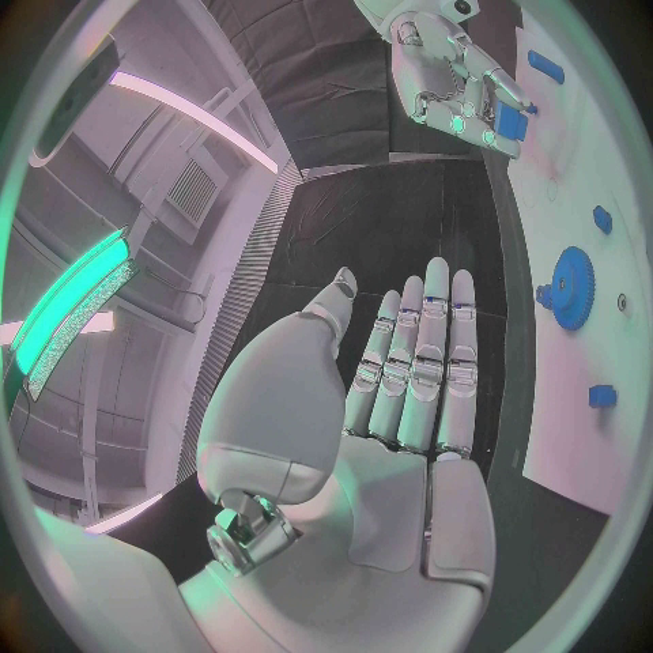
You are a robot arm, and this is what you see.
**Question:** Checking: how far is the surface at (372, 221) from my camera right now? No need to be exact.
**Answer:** 92 centimetres.

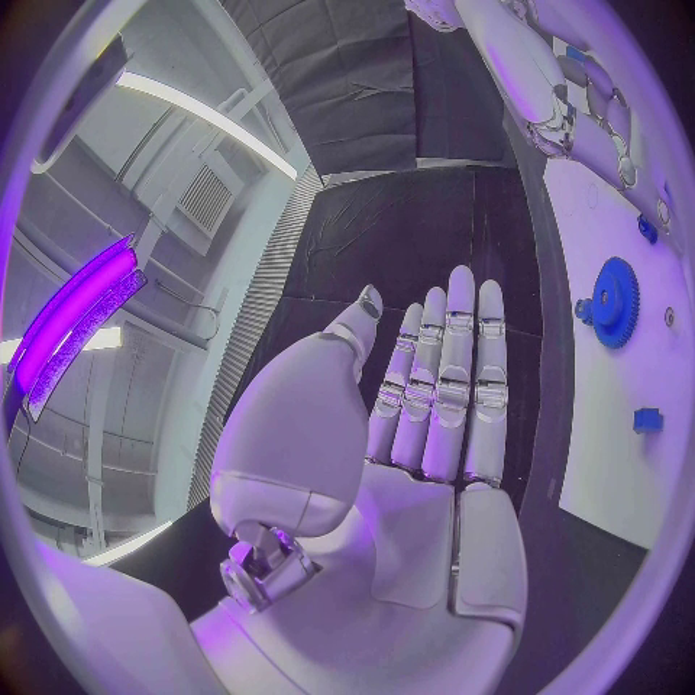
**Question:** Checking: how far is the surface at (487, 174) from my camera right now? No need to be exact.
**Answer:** 71 centimetres.

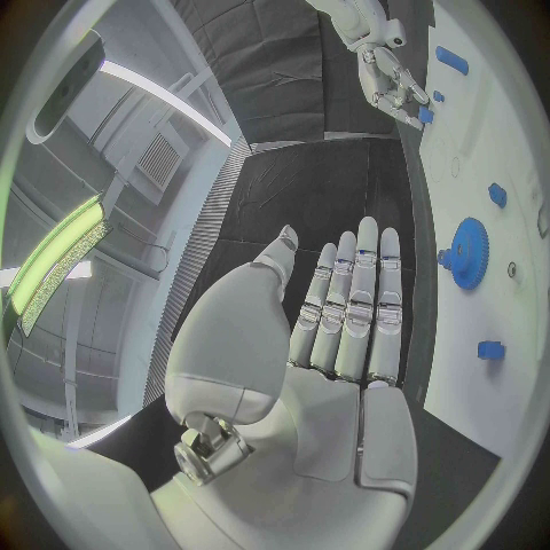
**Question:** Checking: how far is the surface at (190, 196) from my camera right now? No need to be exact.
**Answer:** 171 centimetres.

